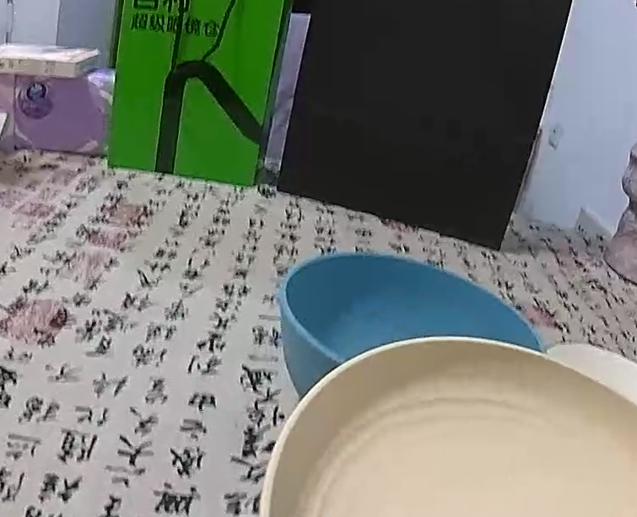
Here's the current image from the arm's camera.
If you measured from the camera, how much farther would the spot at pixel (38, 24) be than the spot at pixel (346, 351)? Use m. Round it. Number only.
2.26
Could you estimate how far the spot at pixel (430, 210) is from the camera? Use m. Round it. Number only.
0.69
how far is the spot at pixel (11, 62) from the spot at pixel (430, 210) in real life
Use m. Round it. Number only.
0.52
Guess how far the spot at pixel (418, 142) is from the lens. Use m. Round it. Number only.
0.67
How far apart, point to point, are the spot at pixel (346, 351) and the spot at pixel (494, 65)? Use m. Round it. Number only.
0.39
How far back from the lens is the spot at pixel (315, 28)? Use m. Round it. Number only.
0.65
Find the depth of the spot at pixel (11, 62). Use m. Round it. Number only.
0.66
